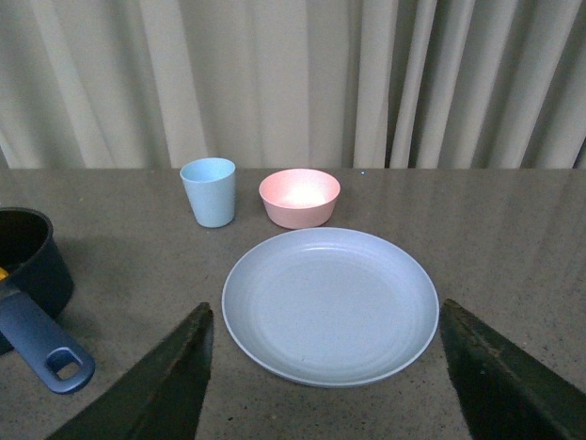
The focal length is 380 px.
Along the camera's viewing axis, the spot at x=189, y=428 is 8 cm out.
Along the camera's viewing axis, the spot at x=158, y=301 is 43 cm out.
Weighing the spot at x=507, y=428 against the spot at x=428, y=55 for camera distance, the nearer is the spot at x=507, y=428.
The distance separating the spot at x=158, y=301 and the spot at x=241, y=112 is roughly 40 cm.
In this photo, of the spot at x=241, y=112 and the spot at x=528, y=411, the one closer to the camera is the spot at x=528, y=411.
The picture puts the spot at x=177, y=163 at a depth of 73 cm.
Taking depth into account, the spot at x=177, y=163 and the spot at x=428, y=55 are 49 cm apart.
